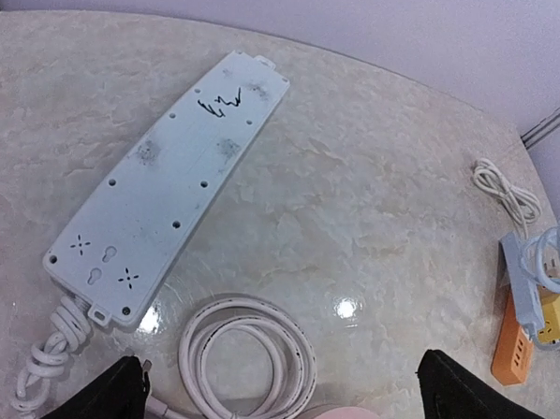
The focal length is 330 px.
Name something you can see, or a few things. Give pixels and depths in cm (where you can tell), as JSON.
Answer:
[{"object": "strip", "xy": [169, 188], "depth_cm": 24.4}, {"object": "coiled white cable", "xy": [248, 361]}]

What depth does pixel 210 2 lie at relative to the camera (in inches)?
15.04

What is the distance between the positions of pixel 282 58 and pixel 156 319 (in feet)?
1.183

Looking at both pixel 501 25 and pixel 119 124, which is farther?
pixel 501 25

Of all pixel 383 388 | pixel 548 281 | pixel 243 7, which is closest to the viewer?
pixel 383 388

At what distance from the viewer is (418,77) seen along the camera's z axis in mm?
544

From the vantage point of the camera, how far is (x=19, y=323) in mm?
181

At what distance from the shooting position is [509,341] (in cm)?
33.0

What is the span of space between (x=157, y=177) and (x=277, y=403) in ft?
0.655

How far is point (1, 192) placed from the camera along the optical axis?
0.213 m

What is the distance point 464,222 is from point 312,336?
0.294 m

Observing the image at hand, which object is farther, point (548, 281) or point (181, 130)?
point (548, 281)

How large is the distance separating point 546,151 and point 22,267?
1074mm

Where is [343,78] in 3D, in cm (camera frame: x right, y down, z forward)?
(9.3, -19.3, 45.5)

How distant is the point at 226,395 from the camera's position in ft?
0.723

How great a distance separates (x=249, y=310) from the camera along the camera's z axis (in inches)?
10.17

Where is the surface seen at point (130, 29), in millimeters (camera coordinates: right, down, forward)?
(-188, -228, 347)

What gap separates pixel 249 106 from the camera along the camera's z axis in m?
0.315
